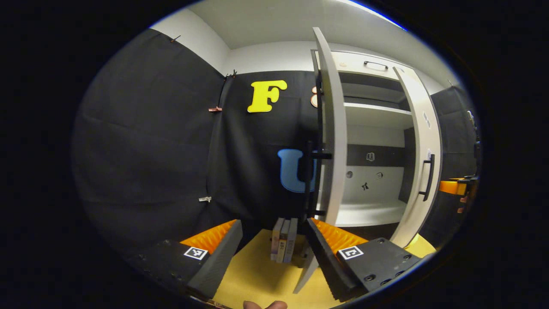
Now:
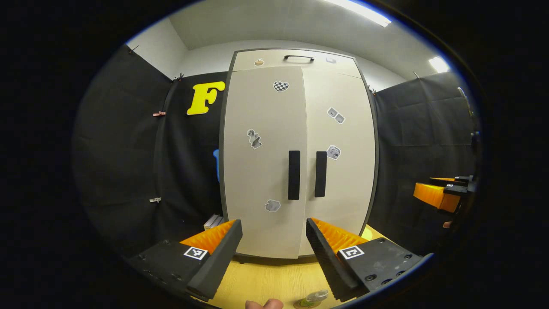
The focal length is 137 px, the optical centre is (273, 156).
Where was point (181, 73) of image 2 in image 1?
[234, 70]
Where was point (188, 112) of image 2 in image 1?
[248, 109]
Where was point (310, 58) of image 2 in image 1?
[385, 66]
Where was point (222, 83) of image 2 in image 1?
[283, 82]
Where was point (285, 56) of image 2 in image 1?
[365, 62]
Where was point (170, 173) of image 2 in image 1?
[226, 172]
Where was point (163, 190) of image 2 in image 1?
[215, 189]
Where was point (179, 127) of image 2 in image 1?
[238, 124]
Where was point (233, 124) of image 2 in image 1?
hidden
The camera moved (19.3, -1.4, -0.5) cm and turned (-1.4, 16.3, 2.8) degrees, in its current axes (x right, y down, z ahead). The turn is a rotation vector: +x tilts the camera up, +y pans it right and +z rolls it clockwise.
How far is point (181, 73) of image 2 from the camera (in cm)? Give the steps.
Same point in image 1: (234, 70)
Lens distortion: too large to triangulate
Depth by eye: about 83.9 cm
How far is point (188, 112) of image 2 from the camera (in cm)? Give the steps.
Same point in image 1: (248, 109)
Lens distortion: too large to triangulate
Depth by eye: about 85.2 cm
